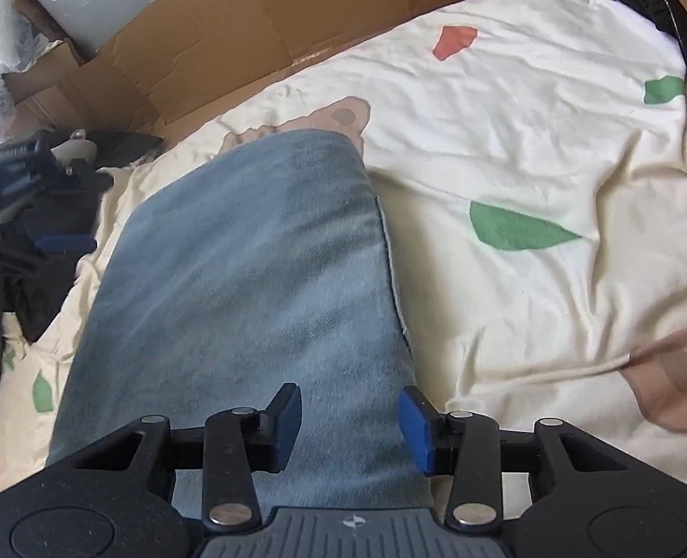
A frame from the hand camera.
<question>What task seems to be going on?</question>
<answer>The robot seems to be handling or folding a piece of cloth.</answer>
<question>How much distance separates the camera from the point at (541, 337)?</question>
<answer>21.1 cm</answer>
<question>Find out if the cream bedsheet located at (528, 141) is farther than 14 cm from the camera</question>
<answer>yes</answer>
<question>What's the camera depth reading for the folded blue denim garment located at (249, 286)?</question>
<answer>26.7 cm</answer>
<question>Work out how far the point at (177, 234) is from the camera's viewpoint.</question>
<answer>31.1 cm</answer>
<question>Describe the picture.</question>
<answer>A black two-fingered gripper is over a blue piece of fabric lying on a cream patterned sheet, with cardboard behind it.</answer>
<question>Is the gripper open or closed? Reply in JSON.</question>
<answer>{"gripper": "open"}</answer>
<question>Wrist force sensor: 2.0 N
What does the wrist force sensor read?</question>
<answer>The wrist force sensor reads 2.0 N.</answer>
